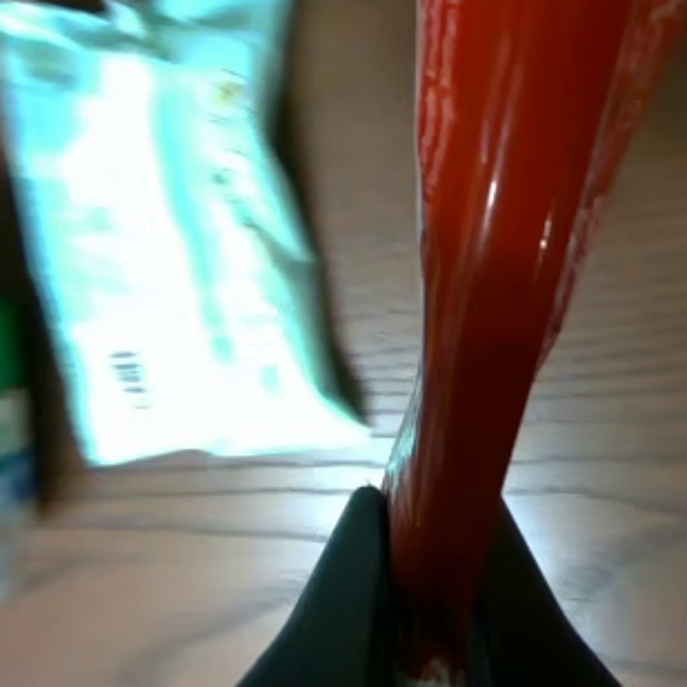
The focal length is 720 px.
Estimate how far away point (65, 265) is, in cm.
19.3
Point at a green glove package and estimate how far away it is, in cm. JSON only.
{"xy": [136, 85], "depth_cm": 17.6}
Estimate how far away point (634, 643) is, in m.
0.211
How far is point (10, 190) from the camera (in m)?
0.216
